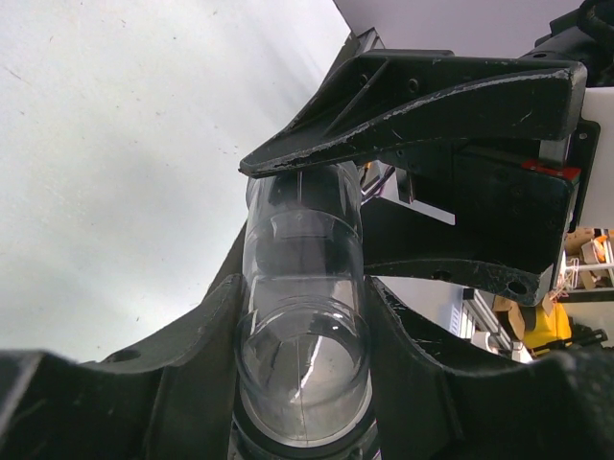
What distance separates the spot at pixel (x=553, y=17) from the camera?
(A) 43 inches (B) 23 inches (C) 12 inches (D) 82 inches
=> B
What's the camera's distance to the spot at pixel (x=204, y=17)?
(A) 9 inches (B) 16 inches
=> B
In the actual world, the spot at pixel (x=42, y=20) is how far from the spot at pixel (x=366, y=117)?
(A) 12 inches (B) 3 inches (C) 1 inch (D) 5 inches
=> A
the depth at the spot at pixel (x=404, y=294)?
(A) 25 inches (B) 54 inches
=> A
Does the spot at pixel (x=366, y=117) appear closer to the camera than the spot at pixel (x=82, y=149) in this picture?
(A) No (B) Yes
=> B
